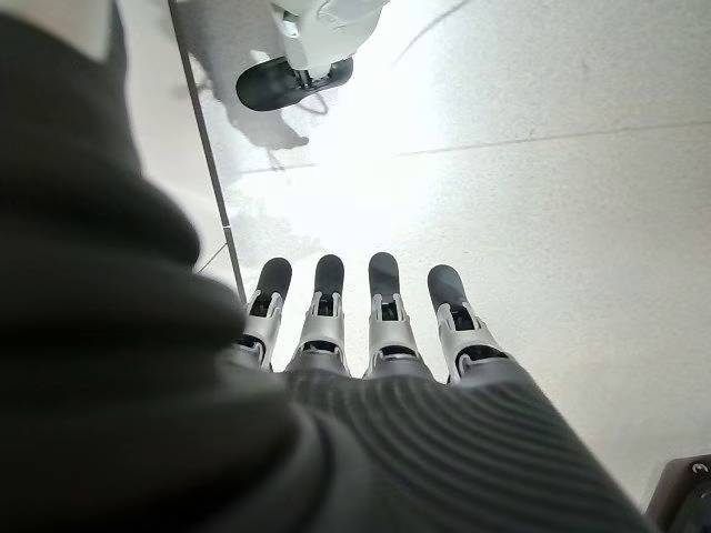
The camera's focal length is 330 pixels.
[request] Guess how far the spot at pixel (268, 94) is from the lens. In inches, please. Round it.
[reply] Maybe 20 inches.
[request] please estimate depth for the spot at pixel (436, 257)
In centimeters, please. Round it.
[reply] Depth: 61 centimeters.
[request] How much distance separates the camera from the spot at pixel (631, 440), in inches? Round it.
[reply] It's 31 inches away.
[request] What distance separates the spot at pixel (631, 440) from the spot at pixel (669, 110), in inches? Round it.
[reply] Best guess: 29 inches.
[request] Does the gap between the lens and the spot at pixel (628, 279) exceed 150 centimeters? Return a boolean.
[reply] false
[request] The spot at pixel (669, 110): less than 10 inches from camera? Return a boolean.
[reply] false
